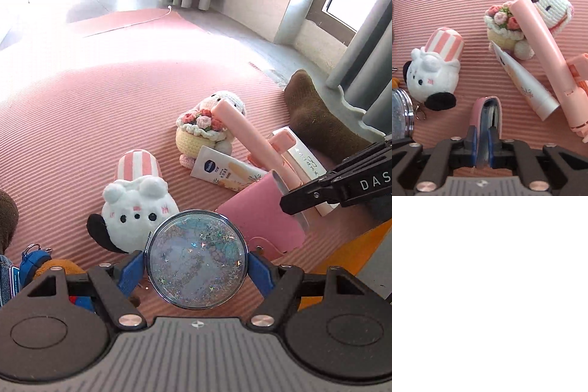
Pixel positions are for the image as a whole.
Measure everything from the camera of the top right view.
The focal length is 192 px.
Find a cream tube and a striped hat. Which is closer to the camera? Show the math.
Cream tube: at (527, 88), depth ≈ 21.2 cm
Striped hat: at (445, 45), depth ≈ 25.3 cm
Compare the depths: 21.2 < 25.3
Closer to the camera: cream tube
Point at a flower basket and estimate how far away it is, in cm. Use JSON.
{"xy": [501, 18], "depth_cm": 21.9}
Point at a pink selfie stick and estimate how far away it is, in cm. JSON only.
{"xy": [551, 62], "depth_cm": 19.5}
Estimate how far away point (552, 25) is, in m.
0.215
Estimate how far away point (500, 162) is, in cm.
8.9
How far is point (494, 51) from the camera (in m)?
0.264
